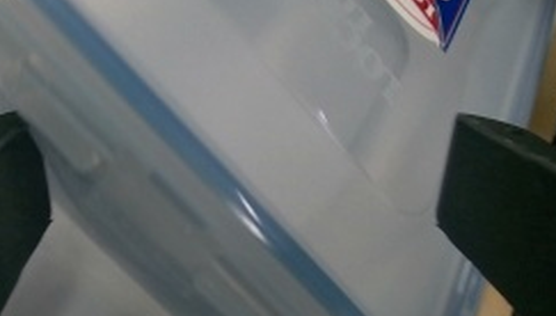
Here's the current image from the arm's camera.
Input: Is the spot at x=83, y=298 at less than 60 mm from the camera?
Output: no
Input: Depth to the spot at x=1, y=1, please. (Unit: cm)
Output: approx. 7.6 cm
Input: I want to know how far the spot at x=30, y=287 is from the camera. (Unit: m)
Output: approx. 0.122 m
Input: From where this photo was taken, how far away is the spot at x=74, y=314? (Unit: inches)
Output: approx. 4.9 in
